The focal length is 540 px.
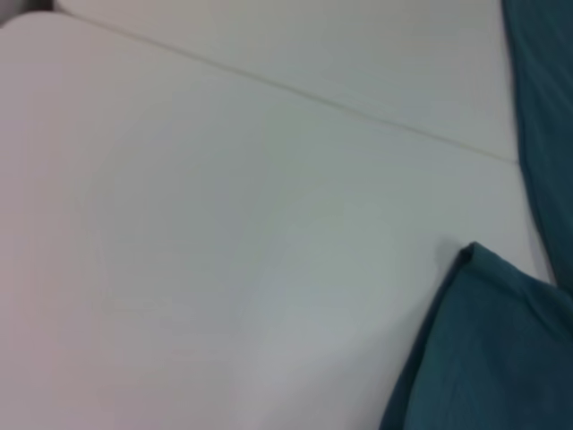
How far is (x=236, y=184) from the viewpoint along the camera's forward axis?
0.296 m

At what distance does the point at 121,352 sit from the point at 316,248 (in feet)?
0.360

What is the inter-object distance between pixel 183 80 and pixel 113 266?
14.5cm

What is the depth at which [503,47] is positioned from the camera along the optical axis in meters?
0.480

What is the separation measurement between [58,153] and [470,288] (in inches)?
8.85

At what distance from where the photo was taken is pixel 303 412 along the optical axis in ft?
0.738

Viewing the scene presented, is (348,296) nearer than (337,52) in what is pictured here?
Yes

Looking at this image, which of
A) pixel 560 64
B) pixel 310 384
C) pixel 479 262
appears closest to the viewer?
pixel 310 384

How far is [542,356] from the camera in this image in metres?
0.269

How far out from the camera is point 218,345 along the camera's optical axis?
234 mm

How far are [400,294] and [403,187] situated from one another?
0.079m

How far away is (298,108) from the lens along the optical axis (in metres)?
0.353

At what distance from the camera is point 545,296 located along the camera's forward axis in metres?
0.299

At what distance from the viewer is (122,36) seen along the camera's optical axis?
352 mm

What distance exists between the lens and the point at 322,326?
25.3cm

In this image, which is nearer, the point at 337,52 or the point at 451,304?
the point at 451,304

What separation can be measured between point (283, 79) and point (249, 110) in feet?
0.149

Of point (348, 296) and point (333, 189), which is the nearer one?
point (348, 296)

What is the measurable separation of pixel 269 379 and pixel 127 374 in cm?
5.7

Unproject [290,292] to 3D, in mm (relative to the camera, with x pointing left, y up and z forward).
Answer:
(-5, -35, 261)

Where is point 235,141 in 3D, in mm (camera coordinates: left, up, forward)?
(27, 45, 318)

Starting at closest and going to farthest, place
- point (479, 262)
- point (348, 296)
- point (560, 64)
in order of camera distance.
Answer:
point (348, 296) < point (479, 262) < point (560, 64)

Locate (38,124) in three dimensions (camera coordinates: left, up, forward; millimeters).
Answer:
(126, 49, 287)
